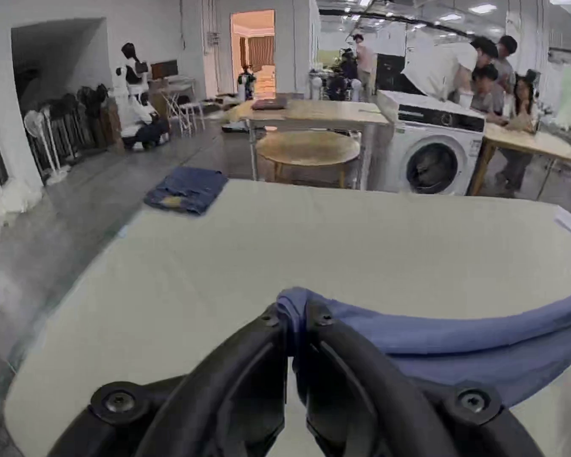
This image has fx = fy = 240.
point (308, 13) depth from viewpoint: 159 in
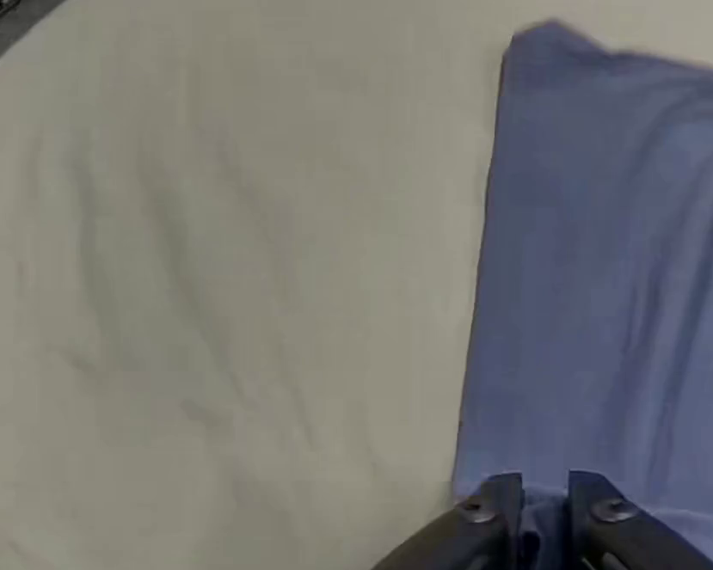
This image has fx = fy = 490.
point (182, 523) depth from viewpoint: 8 in
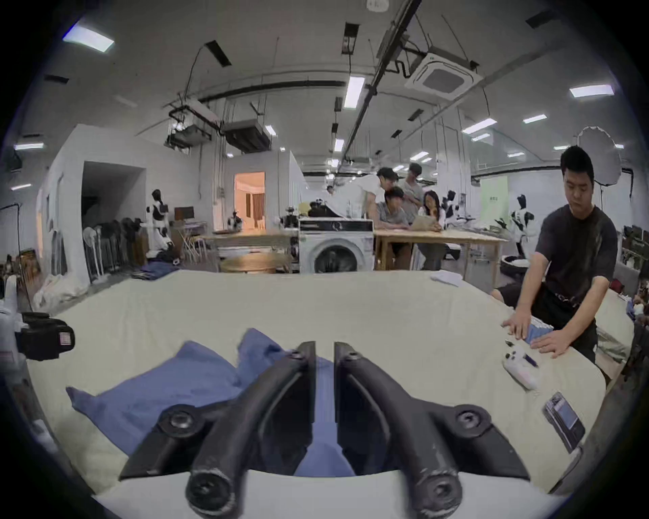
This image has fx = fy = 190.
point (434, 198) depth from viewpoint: 81 in
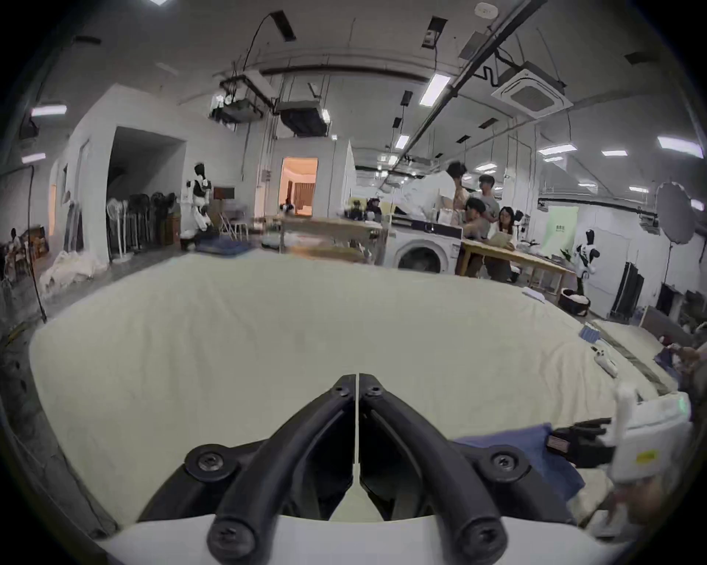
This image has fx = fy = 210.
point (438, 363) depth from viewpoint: 14 in
